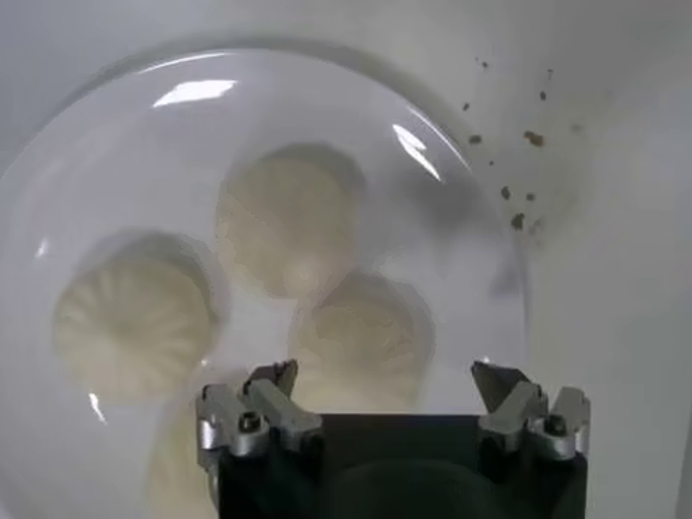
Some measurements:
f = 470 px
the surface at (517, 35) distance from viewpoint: 303 mm
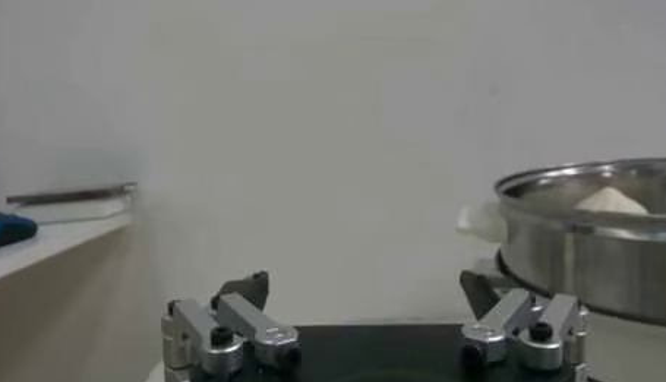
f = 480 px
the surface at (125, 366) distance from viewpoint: 791 mm
